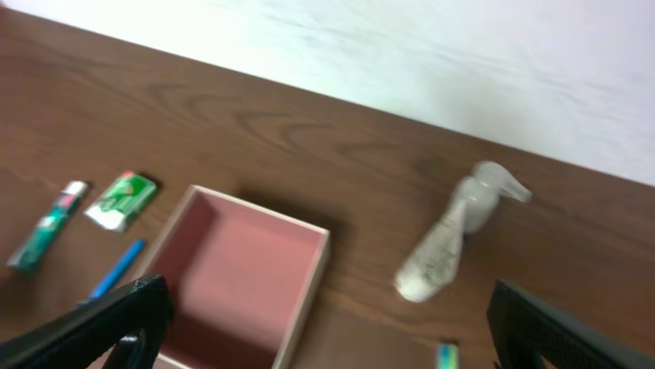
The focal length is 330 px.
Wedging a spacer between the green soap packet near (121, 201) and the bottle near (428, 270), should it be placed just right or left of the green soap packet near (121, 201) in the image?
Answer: Right.
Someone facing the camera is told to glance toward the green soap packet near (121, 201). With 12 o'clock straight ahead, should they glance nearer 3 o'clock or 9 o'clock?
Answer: 3 o'clock.
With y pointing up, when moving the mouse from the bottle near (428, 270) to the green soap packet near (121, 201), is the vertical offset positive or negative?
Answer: Positive.
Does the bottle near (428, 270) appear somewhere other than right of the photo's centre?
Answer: No.
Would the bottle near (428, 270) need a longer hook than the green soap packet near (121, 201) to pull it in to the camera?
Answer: No.
